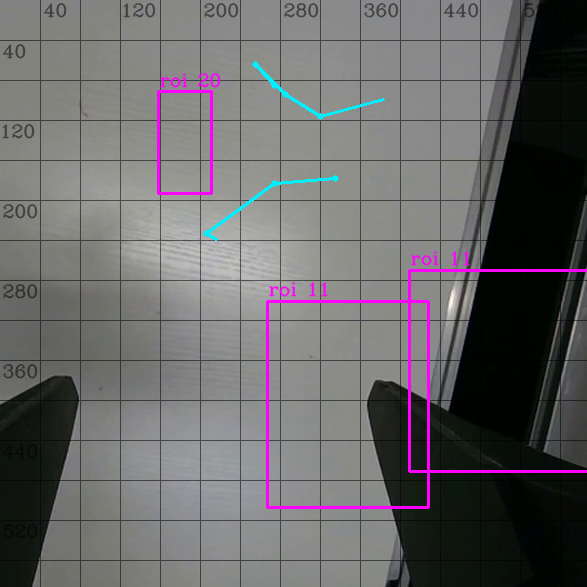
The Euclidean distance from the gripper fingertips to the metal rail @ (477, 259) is 353mm.
